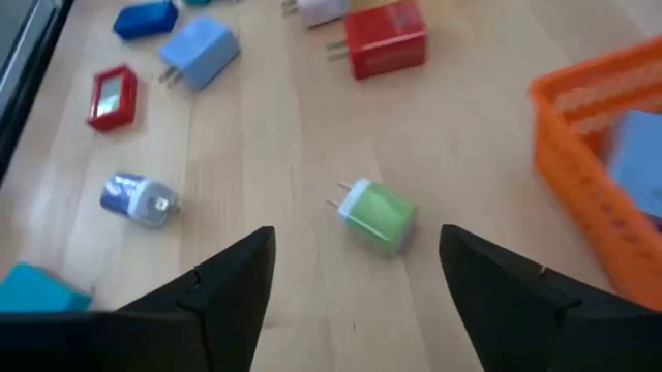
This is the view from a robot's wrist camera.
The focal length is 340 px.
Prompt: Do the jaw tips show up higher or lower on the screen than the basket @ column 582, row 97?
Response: lower

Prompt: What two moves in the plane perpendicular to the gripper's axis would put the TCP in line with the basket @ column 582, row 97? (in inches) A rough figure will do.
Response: 5 inches to the right and 1 inch up

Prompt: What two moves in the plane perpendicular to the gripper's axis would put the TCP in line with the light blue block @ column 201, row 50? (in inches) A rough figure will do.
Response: 5 inches to the left and 2 inches up

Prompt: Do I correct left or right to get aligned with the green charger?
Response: right

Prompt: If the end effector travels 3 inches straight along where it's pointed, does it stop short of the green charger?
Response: no

